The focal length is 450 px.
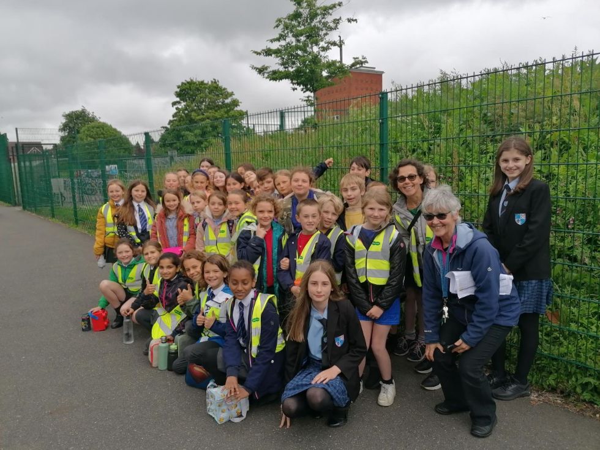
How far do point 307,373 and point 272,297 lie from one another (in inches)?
26.5

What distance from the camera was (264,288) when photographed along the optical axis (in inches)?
166

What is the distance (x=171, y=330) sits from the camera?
14.9ft

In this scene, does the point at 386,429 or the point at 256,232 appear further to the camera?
the point at 256,232

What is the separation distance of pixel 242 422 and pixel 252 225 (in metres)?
1.82

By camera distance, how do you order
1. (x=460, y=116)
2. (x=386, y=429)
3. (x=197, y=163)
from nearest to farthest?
(x=386, y=429)
(x=460, y=116)
(x=197, y=163)

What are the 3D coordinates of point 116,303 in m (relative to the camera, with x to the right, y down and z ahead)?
(-2.19, 0.94, 5.33)

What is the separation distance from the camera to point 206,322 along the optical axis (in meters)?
4.02

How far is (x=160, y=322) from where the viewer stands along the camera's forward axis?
4605 millimetres

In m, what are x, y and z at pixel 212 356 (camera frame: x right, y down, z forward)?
(-0.73, 1.10, 3.72)

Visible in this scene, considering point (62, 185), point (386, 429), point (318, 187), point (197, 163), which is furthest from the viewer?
point (62, 185)

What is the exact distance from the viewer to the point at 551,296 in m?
3.39

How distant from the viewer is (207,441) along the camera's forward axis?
3.10 m

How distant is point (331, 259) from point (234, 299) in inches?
35.0

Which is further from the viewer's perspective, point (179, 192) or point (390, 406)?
point (179, 192)

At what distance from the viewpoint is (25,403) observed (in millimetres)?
3695

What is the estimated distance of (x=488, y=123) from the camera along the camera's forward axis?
4008 millimetres

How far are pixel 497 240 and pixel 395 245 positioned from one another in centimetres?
78

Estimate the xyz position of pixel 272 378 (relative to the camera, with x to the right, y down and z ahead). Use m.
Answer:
(-0.21, 1.20, 3.50)

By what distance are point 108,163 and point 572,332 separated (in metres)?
10.3

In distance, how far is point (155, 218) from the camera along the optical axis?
5.78 metres

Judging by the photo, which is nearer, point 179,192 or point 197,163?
point 179,192

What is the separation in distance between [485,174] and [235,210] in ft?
8.01
